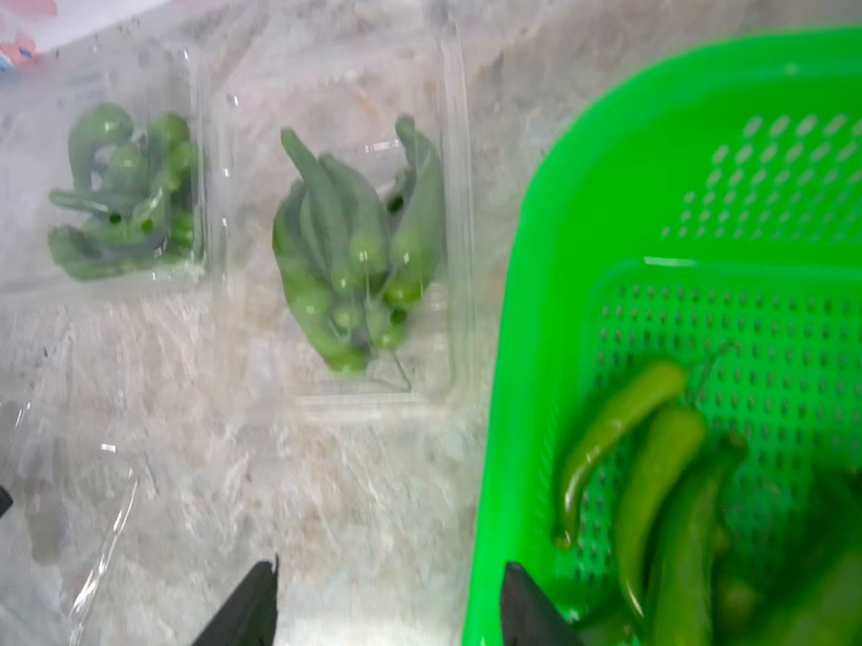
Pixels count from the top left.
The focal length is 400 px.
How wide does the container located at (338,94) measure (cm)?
16.8 cm.
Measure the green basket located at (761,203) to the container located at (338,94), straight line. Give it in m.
0.241 m.
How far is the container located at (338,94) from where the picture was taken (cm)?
27.1 cm.
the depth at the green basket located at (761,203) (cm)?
16.2 cm.
